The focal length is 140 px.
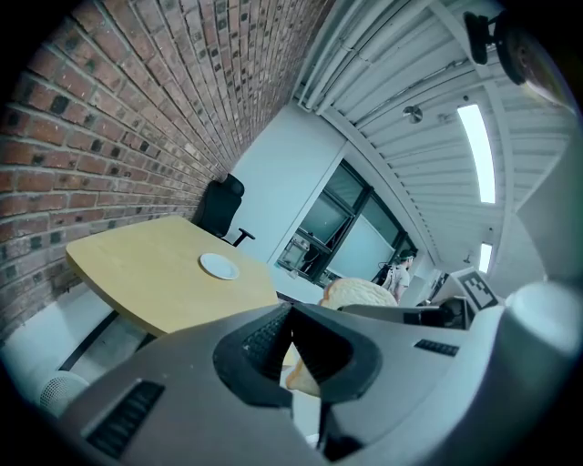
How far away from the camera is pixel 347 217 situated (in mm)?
2538

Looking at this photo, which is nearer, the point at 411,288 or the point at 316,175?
the point at 316,175

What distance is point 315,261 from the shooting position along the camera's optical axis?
8.384 ft

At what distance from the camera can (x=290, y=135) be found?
1689mm

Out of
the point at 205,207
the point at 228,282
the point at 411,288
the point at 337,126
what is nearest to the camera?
the point at 228,282

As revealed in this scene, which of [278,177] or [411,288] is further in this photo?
[411,288]

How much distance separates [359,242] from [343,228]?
514mm

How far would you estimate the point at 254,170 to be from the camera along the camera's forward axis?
5.494 feet

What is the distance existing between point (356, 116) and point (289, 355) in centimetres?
263.0

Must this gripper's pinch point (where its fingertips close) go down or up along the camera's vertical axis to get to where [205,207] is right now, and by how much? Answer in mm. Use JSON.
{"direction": "up", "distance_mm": 310}

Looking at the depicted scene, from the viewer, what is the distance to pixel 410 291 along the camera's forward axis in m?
2.909

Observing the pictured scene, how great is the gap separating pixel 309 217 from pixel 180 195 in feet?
6.276

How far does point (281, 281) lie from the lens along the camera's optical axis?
6.980 ft

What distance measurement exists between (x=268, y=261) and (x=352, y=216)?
1748 millimetres

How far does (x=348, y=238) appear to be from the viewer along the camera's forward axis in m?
2.578

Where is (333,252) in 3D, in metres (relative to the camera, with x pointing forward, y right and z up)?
(2.486, 0.777, -0.348)

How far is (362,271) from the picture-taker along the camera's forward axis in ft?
9.314

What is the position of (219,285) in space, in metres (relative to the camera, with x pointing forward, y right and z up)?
(0.393, -0.229, -0.164)

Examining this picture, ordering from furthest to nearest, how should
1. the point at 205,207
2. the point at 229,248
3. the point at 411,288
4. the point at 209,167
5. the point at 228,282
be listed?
1. the point at 411,288
2. the point at 205,207
3. the point at 209,167
4. the point at 229,248
5. the point at 228,282

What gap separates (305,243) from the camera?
2.429 metres

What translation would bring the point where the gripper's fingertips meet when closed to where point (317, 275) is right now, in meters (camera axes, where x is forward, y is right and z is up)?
(2.372, 0.465, -0.721)

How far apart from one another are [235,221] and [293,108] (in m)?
1.864

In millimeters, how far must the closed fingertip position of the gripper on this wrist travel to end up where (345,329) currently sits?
51

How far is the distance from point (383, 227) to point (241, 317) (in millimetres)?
3545

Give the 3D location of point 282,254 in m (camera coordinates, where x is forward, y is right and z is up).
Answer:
(2.351, -0.160, -0.355)

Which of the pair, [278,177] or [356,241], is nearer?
[278,177]

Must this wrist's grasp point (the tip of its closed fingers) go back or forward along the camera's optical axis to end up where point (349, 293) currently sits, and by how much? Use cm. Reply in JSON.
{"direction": "forward", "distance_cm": 3.3}
